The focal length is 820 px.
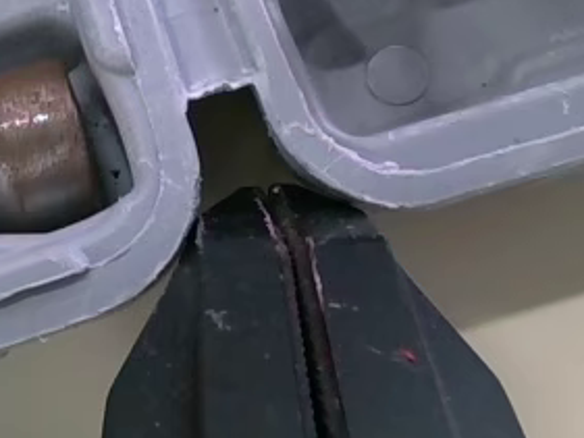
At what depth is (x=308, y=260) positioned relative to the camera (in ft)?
0.263

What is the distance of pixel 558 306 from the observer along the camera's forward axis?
0.108 m

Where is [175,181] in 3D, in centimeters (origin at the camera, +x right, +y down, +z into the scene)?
(-1.2, -0.4, 8.4)

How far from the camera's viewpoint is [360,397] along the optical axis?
0.209ft

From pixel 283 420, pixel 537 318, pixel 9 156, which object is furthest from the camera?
pixel 537 318

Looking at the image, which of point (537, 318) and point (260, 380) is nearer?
point (260, 380)

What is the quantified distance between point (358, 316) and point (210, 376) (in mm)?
15

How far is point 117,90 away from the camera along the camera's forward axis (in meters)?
0.084

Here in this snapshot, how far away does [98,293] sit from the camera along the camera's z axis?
0.083 metres

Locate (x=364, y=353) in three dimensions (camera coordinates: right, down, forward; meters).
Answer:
(0.006, 0.011, 0.067)

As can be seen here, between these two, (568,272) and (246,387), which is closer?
(246,387)

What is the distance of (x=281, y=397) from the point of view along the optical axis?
0.063m

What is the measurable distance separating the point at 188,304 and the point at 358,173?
23mm

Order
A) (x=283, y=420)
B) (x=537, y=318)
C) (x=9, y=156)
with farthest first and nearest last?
(x=537, y=318) > (x=9, y=156) > (x=283, y=420)

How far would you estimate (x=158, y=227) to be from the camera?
0.084 metres

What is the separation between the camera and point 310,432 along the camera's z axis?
0.062 metres

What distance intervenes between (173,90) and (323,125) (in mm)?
16

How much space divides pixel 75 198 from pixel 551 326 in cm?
6.2

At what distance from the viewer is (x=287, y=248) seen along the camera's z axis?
8.3 centimetres

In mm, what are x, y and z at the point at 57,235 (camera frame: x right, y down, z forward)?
(-24, 2, 82)

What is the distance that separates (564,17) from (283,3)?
3.9 cm
